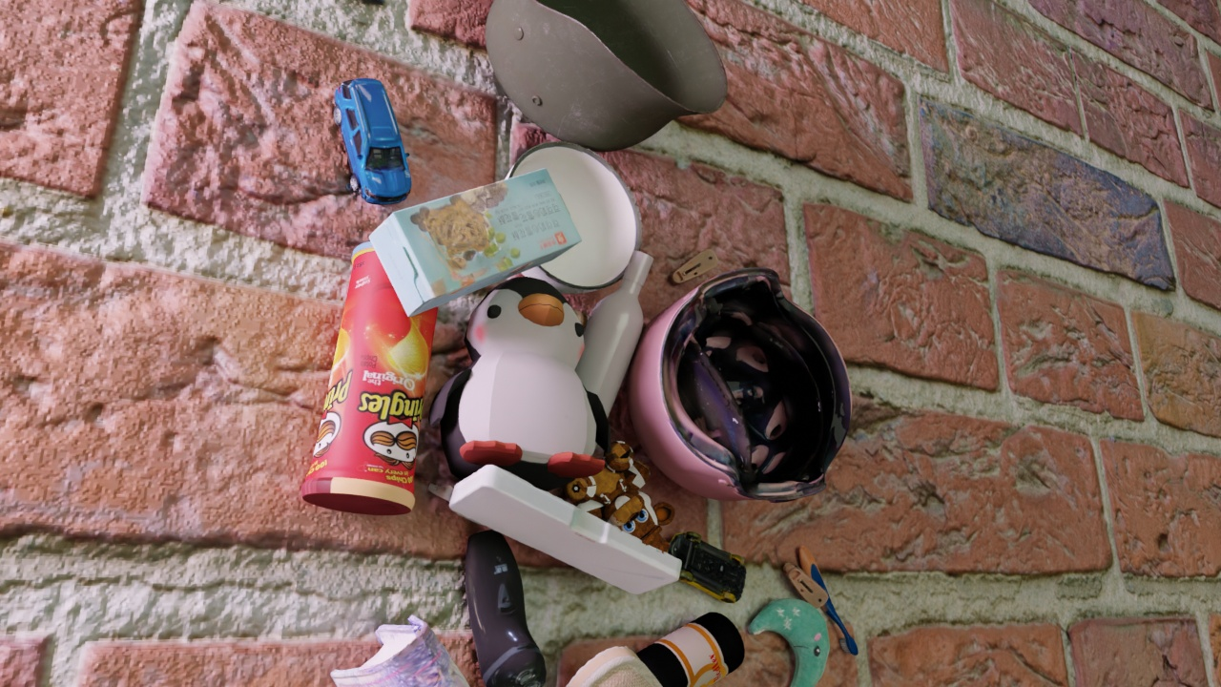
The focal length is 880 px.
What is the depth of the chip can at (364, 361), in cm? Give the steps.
Opposite edges: (369, 242), (312, 504)
Real size across the view ~ 22.1 cm
Size in pixels = sqrt((369 - 312)**2 + (504 - 242)**2) = 268 px
Distance = focal length * real size / size in pixels = 880 * 22.1 / 268 = 72.6 cm
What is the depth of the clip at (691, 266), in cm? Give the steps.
Opposite edges: (671, 280), (717, 255)
Real size across the view ~ 6.0 cm
Size in pixels = sqrt((717 - 671)**2 + (280 - 255)**2) = 52 px
Distance = focal length * real size / size in pixels = 880 * 6.0 / 52 = 101.5 cm
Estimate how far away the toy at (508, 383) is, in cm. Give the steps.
Opposite edges: (537, 279), (537, 488)
Real size across the view ~ 18.4 cm
Size in pixels = 488 - 279 = 209 px
Distance = focal length * real size / size in pixels = 880 * 18.4 / 209 = 77.5 cm
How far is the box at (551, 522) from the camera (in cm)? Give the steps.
Opposite edges: (457, 482), (675, 581)
Real size across the view ~ 20.3 cm
Size in pixels = sqrt((675 - 457)**2 + (581 - 482)**2) = 239 px
Distance = focal length * real size / size in pixels = 880 * 20.3 / 239 = 74.7 cm
